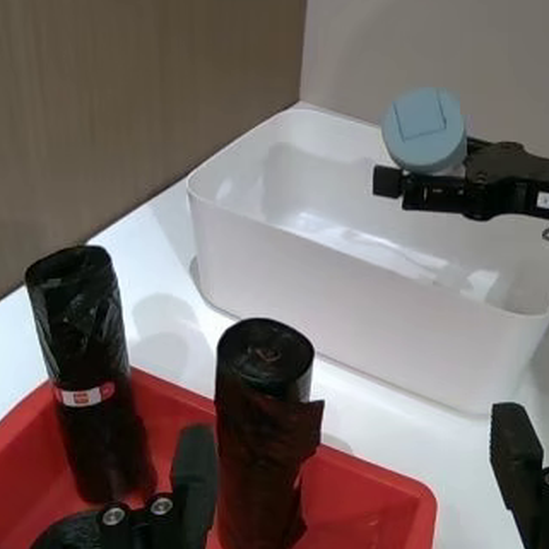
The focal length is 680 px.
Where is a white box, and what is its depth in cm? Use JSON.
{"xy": [431, 301], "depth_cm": 44.0}
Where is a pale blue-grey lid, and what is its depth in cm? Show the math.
Pixel: (423, 125)
Opposite edges: (411, 91), (437, 171)
Apparent span = sqrt((437 - 411)^2 + (171 - 91)^2) = 84 px
Actual span ≈ 5.2 cm
Depth = focal length * actual span / apparent span = 680 * 5.2 / 84 = 42.1 cm
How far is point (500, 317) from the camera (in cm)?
42.3
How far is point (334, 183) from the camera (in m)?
0.656
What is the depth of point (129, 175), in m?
0.652
